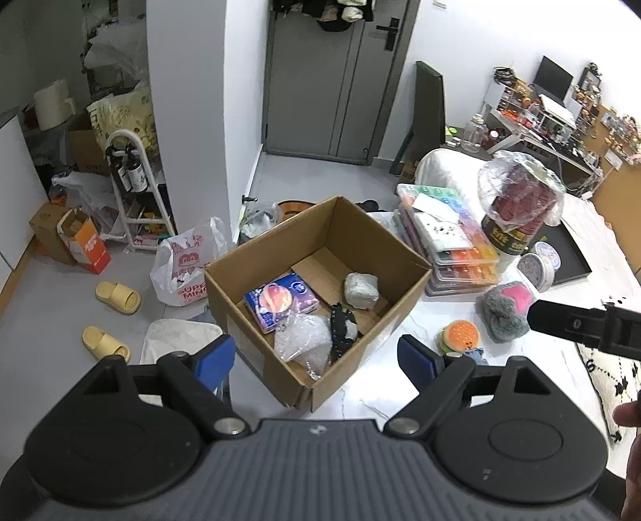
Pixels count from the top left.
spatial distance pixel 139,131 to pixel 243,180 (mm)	623
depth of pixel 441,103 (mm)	1215
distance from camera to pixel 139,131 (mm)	805
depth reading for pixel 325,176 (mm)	1818
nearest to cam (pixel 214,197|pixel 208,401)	pixel 208,401
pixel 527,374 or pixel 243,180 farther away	pixel 243,180
